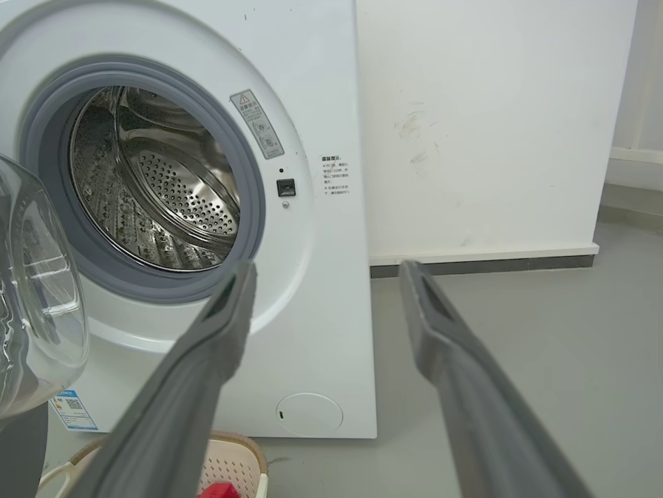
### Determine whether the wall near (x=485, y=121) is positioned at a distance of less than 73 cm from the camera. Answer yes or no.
No.

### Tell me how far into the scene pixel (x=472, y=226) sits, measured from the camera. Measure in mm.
1076 mm.

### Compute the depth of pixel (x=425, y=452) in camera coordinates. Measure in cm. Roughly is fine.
64 cm.

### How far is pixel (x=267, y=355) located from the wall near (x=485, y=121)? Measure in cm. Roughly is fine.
81 cm.

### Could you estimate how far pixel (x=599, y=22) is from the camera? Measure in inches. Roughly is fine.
34 in.

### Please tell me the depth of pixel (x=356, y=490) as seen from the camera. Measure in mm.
590 mm.

